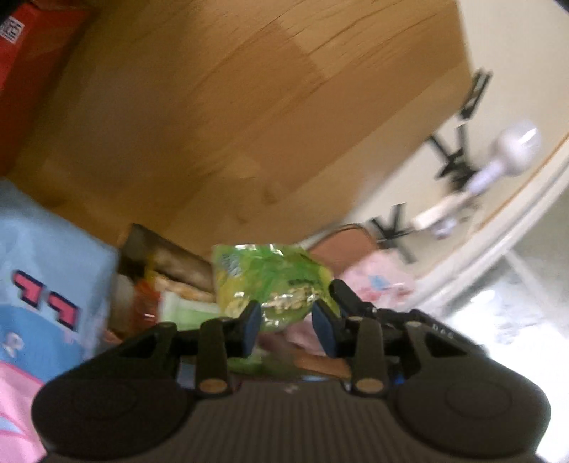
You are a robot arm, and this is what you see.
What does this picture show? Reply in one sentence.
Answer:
A black gripper reaches toward a green packet beside a box of items on a brown surface, with a patterned blue and pink cloth on the left.
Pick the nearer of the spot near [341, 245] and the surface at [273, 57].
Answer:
The surface at [273, 57].
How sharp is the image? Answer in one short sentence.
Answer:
The image is rather blurry, especially in the background on the right.
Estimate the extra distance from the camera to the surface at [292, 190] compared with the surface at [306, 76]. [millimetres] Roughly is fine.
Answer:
101 mm.
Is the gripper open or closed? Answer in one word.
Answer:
Open
